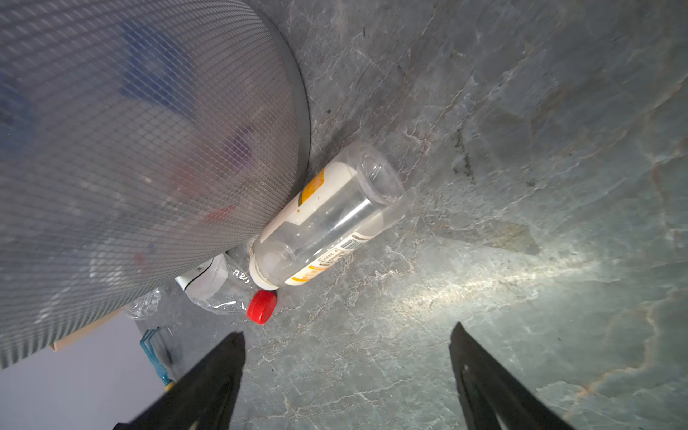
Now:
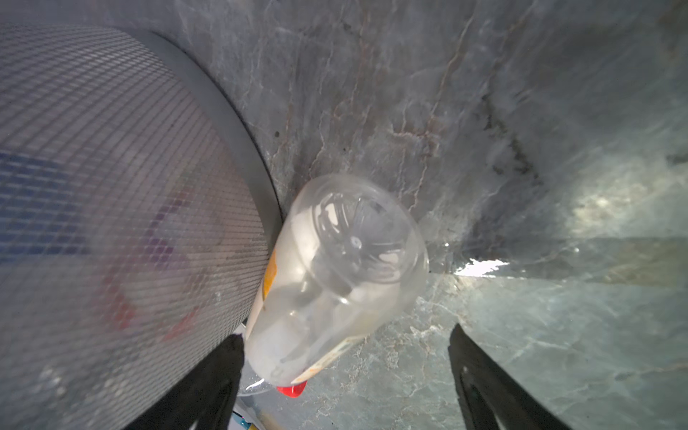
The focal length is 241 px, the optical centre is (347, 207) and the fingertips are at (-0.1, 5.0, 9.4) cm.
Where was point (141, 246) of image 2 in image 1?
[228, 140]
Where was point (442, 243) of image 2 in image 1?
[414, 209]
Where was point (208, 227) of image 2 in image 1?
[269, 150]
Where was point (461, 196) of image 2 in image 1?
[433, 181]
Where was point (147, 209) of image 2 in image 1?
[237, 119]
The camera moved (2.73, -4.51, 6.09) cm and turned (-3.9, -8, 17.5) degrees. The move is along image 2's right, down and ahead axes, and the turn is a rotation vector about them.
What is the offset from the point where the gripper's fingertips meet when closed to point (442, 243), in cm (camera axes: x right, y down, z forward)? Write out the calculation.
Match in image 1: (414, 209)
Lens distortion: small
Corrected for the turn = (414, 209) rotated by (3.9, 8, -17.5) degrees = (447, 166)
Parallax in y = 166 - 243 = -77 px
Pixels from centre = 166 - 207 = -41 px
Depth = (focal length * move down - pixels from centre * move ahead) / parallax = (241 * (-4.51) - (-41) * 6.09) / (-77) = (-1086.91 - (-249.69)) / (-77) = -837.22 / (-77) = 10.9 cm
Right of the camera = (x - centre x) * depth / focal length = (442 - 347) * 10.9 / 241 = 4.3 cm
Down from the camera = (y - centre y) * depth / focal length = (243 - 207) * 10.9 / 241 = 1.6 cm
Offset = (right, down, depth) - fingertips = (4.3, 1.6, 10.9) - (-0.1, 5.0, 9.4) = (4.4, -3.4, 1.5) cm
Would closing now pinch that exact spot? no
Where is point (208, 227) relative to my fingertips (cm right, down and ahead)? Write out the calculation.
Match in image 1: (269, 150)
Lens distortion: small
Corrected for the turn = (269, 150) rotated by (3.9, 8, -17.5) degrees = (288, 156)
Parallax in x = 288 - 208 = 80 px
Pixels from centre = 288 - 347 = -59 px
Depth = (focal length * move right - pixels from centre * move ahead) / parallax = (241 * 2.73 - (-59) * 6.09) / 80 = (657.93 - (-359.31)) / 80 = 1017.24 / 80 = 12.7 cm
Right of the camera = (x - centre x) * depth / focal length = (208 - 347) * 12.7 / 241 = -7.3 cm
Down from the camera = (y - centre y) * depth / focal length = (227 - 207) * 12.7 / 241 = 1.1 cm
Offset = (right, down, depth) - fingertips = (-7.3, 1.1, 12.7) - (-0.1, 5.0, 9.4) = (-7.2, -3.9, 3.3) cm
Would closing now pinch that exact spot? no
